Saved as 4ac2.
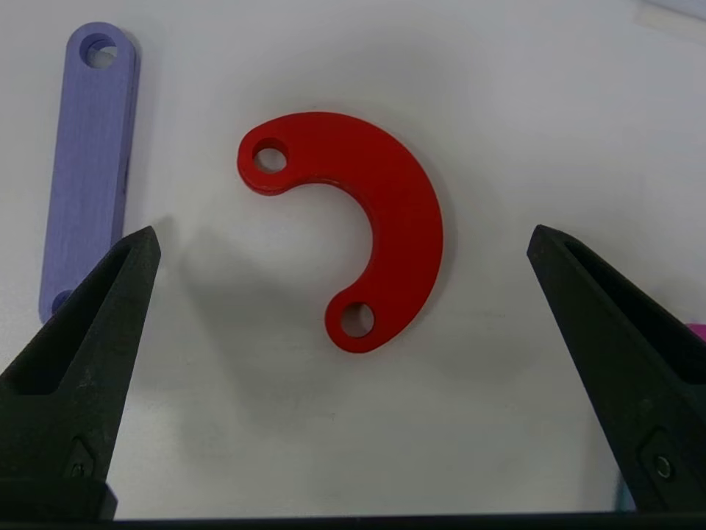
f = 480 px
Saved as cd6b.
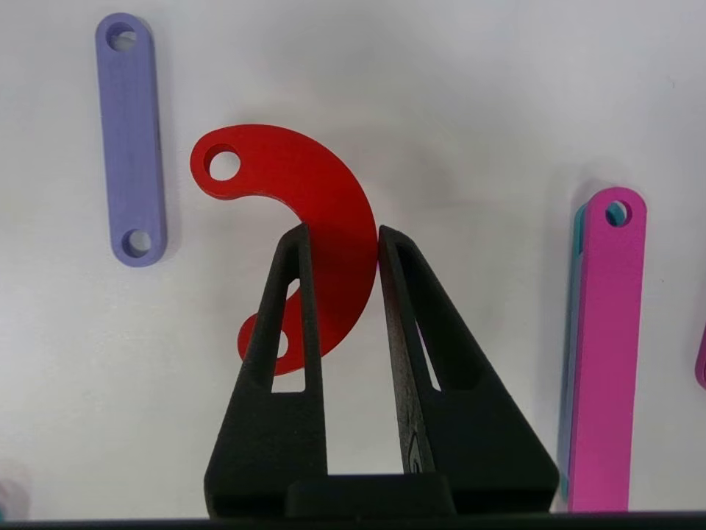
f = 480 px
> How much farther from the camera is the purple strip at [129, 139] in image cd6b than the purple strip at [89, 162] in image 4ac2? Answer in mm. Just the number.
34
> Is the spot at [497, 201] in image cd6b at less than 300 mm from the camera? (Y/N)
Y
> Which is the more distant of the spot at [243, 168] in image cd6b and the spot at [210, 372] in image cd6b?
spot at [210, 372] in image cd6b
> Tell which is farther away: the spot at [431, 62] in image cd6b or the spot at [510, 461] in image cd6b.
spot at [431, 62] in image cd6b
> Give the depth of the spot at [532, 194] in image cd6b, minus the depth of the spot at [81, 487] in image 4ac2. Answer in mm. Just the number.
123
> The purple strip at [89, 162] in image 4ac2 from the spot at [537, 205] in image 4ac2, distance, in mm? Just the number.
127
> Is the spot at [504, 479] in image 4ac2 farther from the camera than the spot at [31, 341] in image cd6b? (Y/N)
N
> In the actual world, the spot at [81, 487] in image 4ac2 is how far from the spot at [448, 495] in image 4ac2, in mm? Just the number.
104
